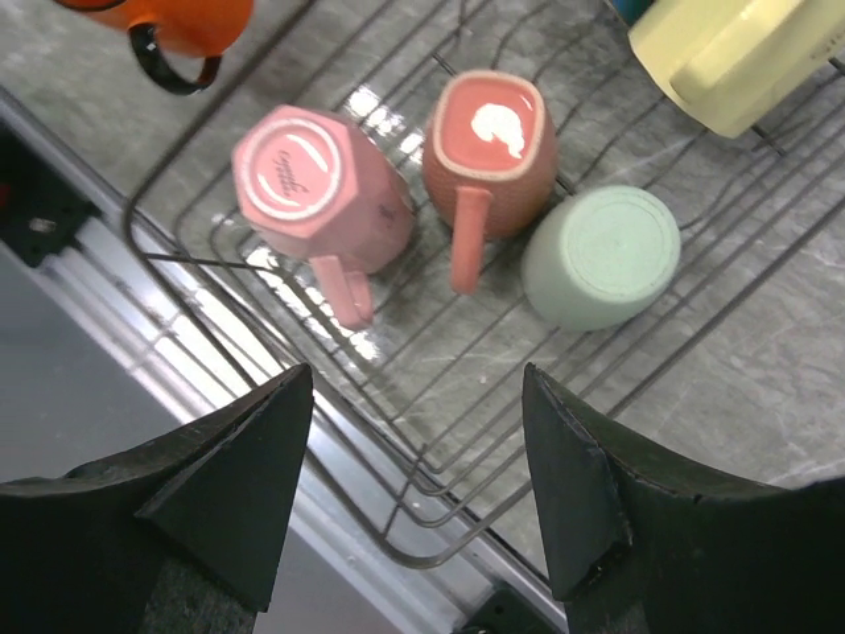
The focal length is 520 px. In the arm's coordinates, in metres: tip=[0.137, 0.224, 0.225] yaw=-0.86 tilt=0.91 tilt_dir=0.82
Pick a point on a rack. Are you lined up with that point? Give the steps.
Rack: at (427, 382)
Where the gripper would land, going straight down: (471, 349)
Error right in the image ≈ -0.031 m
Error up in the image ≈ -0.024 m
Image right, in the arm's axes = (cos(yaw), sin(yaw)) = (cos(-0.86), sin(-0.86)) = (0.652, -0.758)
Image up, in the arm's axes = (-sin(yaw), cos(yaw)) = (0.758, 0.652)
Move = error right × image right + error up × image up = -0.031 × (0.652, -0.758) + (-0.024) × (0.758, 0.652) = (-0.038, 0.008) m
Target = tip + move = (0.137, 0.224) + (-0.038, 0.008) = (0.099, 0.232) m
Distance to move = √((-0.038)² + 0.008²) = 0.039 m
Lined up (within 0.02 m)? 0.039 ≥ 0.02, so no
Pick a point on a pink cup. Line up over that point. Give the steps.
Pink cup: at (321, 194)
Where the gripper would land, going straight down: (471, 349)
Error right in the image ≈ -0.057 m
Error up in the image ≈ 0.076 m
Image right, in the arm's axes = (cos(yaw), sin(yaw)) = (cos(-0.86), sin(-0.86)) = (0.652, -0.758)
Image up, in the arm's axes = (-sin(yaw), cos(yaw)) = (0.758, 0.652)
Move = error right × image right + error up × image up = -0.057 × (0.652, -0.758) + 0.076 × (0.758, 0.652) = (0.020, 0.093) m
Target = tip + move = (0.137, 0.224) + (0.020, 0.093) = (0.157, 0.317) m
Distance to move = √(0.020² + 0.093²) = 0.095 m
Lined up already (within 0.02 m)? 0.095 ≥ 0.02, so no
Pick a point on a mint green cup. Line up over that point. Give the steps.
Mint green cup: at (602, 254)
Where the gripper would land, going straight down: (471, 349)
Error right in the image ≈ 0.068 m
Error up in the image ≈ 0.047 m
Image right, in the arm's axes = (cos(yaw), sin(yaw)) = (cos(-0.86), sin(-0.86)) = (0.652, -0.758)
Image up, in the arm's axes = (-sin(yaw), cos(yaw)) = (0.758, 0.652)
Move = error right × image right + error up × image up = 0.068 × (0.652, -0.758) + 0.047 × (0.758, 0.652) = (0.080, -0.021) m
Target = tip + move = (0.137, 0.224) + (0.080, -0.021) = (0.217, 0.203) m
Distance to move = √(0.080² + (-0.021)²) = 0.083 m
Lined up already (within 0.02 m)? 0.083 ≥ 0.02, so no
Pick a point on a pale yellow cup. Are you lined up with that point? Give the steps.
Pale yellow cup: at (726, 58)
Where the gripper would land, going straight down: (471, 349)
Error right in the image ≈ 0.118 m
Error up in the image ≈ 0.126 m
Image right, in the arm's axes = (cos(yaw), sin(yaw)) = (cos(-0.86), sin(-0.86)) = (0.652, -0.758)
Image up, in the arm's axes = (-sin(yaw), cos(yaw)) = (0.758, 0.652)
Move = error right × image right + error up × image up = 0.118 × (0.652, -0.758) + 0.126 × (0.758, 0.652) = (0.172, -0.007) m
Target = tip + move = (0.137, 0.224) + (0.172, -0.007) = (0.309, 0.217) m
Distance to move = √(0.172² + (-0.007)²) = 0.172 m
Lined up (within 0.02 m)? 0.172 ≥ 0.02, so no
